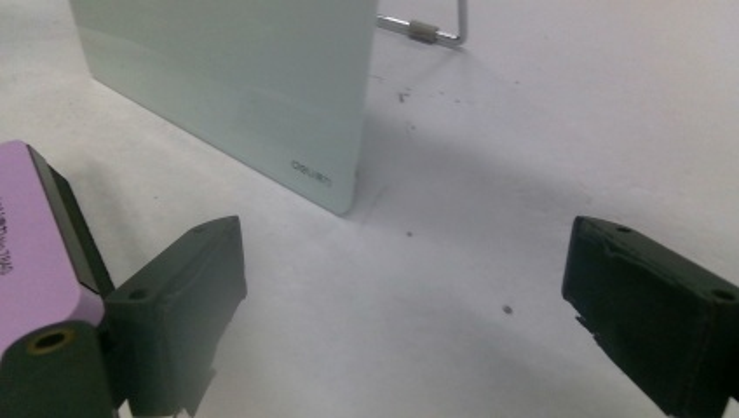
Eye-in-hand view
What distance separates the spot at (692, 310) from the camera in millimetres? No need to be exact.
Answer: 62
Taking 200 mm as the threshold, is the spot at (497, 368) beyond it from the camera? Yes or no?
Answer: No.
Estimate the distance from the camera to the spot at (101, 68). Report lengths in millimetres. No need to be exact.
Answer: 232
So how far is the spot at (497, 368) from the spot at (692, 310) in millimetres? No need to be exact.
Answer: 72
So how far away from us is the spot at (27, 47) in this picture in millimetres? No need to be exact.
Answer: 278
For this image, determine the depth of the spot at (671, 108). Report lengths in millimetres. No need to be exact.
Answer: 189
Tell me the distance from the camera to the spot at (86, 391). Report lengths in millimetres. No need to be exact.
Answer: 51
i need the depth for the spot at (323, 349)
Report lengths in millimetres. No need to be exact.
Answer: 132
